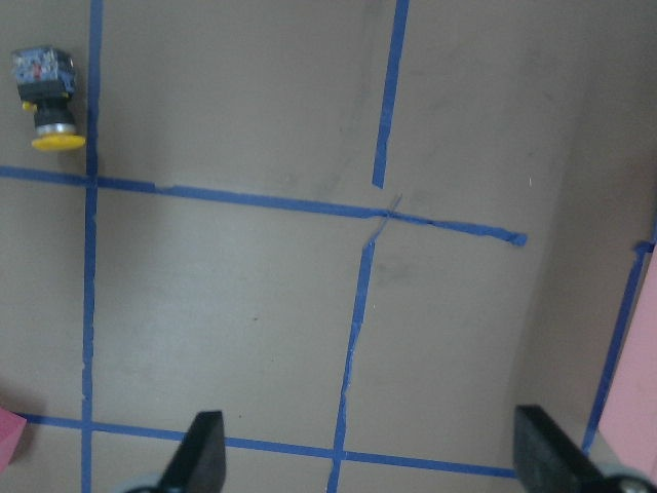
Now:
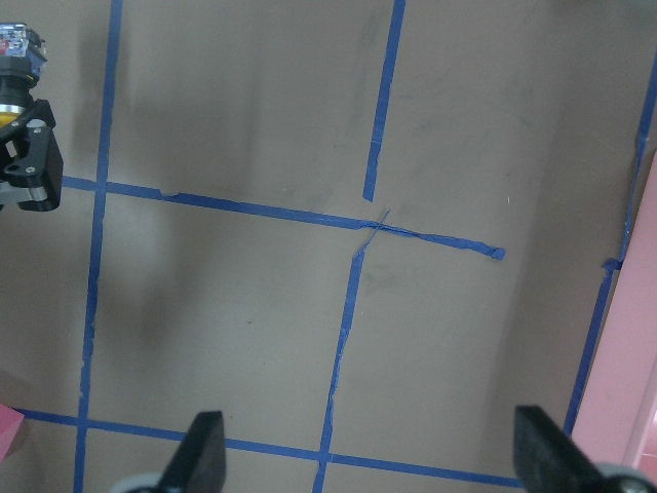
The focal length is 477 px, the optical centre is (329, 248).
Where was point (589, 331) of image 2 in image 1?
[617, 319]
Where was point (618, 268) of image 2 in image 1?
[650, 251]
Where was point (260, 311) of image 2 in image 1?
[266, 308]
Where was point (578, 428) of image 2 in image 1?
[605, 421]
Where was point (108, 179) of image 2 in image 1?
[98, 173]
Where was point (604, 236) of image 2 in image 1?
[634, 218]
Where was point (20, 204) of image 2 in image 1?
moved
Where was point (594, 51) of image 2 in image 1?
[625, 14]
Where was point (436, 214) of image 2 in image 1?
[452, 199]
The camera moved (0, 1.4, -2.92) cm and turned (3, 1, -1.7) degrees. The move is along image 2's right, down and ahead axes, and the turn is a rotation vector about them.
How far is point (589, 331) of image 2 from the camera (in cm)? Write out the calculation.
Match in image 1: (617, 319)
Lens distortion: small
Corrected for the turn = (617, 319) rotated by (-3, -1, 1.7) degrees = (606, 352)
Shift in y = 352 - 331 = 21 px
Pixels from centre = 352 - 248 = 104 px
Depth = (focal length · move down - pixels from centre · move ahead) / shift = (477 · 1.4 - 104 · (-2.92)) / 21 = (667.8 - (-303.68)) / 21 = 971.48 / 21 = 46.3 cm
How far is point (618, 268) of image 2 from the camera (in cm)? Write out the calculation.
Match in image 1: (650, 251)
Lens distortion: small
Corrected for the turn = (650, 251) rotated by (-3, -1, 1.7) degrees = (638, 285)
Shift in x = 638 - 618 = 20 px
Pixels from centre = 638 - 329 = 309 px
Depth = (focal length · move right - pixels from centre · move ahead) / shift = (477 · 0 - 309 · (-2.92)) / 20 = (0 - (-902.28)) / 20 = 902.28 / 20 = 45.1 cm
